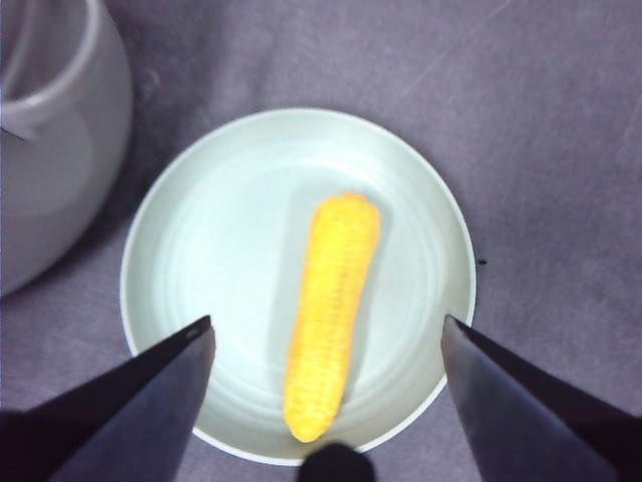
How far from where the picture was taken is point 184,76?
0.313 meters

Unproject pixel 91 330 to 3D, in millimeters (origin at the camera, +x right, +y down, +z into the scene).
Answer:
(-145, 56, 278)

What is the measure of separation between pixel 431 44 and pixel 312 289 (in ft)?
0.638

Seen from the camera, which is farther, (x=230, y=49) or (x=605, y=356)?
(x=230, y=49)

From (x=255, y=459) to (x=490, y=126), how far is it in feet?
0.810

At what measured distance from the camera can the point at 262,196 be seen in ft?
0.944

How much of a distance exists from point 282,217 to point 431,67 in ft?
0.479

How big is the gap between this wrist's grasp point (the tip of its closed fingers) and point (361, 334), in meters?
0.141

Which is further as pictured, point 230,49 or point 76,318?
point 230,49

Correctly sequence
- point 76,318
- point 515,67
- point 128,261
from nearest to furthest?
1. point 128,261
2. point 76,318
3. point 515,67

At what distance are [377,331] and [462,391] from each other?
15.5 cm

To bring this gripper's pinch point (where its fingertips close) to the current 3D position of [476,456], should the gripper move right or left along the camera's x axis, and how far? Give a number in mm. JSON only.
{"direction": "right", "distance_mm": 36}

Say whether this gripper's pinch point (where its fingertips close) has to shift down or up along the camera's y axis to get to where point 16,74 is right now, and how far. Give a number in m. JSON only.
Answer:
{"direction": "up", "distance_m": 0.091}

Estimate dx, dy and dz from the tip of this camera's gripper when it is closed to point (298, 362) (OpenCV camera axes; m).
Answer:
(-0.016, 0.038, 0.102)

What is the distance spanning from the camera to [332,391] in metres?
0.232

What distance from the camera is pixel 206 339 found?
0.120 m

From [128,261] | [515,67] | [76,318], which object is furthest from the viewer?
[515,67]

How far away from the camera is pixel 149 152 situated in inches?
11.88

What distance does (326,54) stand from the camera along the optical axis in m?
0.315

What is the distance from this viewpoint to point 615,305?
273mm

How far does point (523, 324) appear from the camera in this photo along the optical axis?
272 millimetres

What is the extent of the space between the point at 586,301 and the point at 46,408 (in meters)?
0.282

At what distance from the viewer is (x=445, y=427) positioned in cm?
26.1

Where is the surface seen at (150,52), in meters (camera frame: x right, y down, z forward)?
(-0.124, -0.131, 0.318)

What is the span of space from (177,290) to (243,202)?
0.068m

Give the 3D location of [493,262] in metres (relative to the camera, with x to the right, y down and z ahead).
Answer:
(0.102, 0.014, 0.281)

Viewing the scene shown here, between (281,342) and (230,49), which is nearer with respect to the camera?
(281,342)
